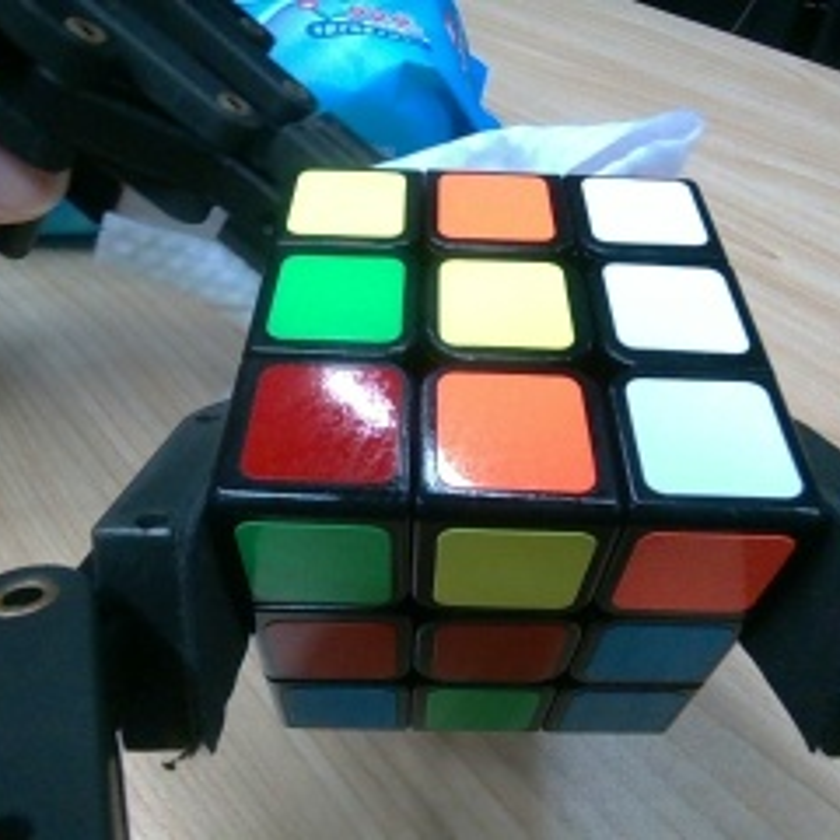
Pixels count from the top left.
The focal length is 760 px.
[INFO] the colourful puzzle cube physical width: 5.7 centimetres
